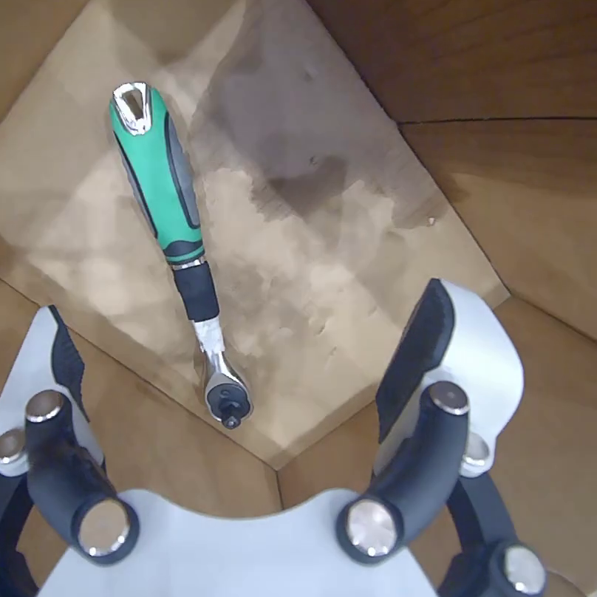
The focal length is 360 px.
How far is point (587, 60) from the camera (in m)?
0.07
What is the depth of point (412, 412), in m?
0.07
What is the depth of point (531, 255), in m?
0.17
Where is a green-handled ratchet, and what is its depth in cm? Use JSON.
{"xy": [142, 125], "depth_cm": 15.7}
